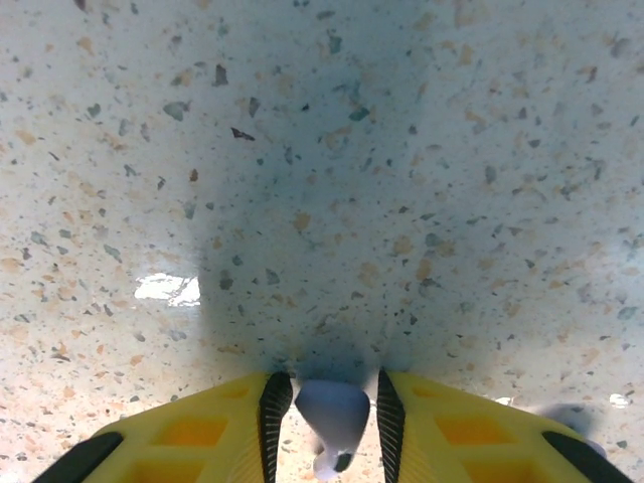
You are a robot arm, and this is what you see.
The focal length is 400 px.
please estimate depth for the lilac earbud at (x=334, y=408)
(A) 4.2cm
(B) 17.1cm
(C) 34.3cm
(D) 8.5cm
D
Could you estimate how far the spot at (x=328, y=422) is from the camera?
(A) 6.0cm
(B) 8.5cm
B
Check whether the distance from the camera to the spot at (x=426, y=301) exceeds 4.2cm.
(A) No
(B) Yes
B
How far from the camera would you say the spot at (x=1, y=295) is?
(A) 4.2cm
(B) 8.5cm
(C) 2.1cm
B
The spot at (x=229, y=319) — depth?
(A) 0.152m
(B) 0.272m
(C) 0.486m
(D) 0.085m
D
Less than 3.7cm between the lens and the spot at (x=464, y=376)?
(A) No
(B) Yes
A
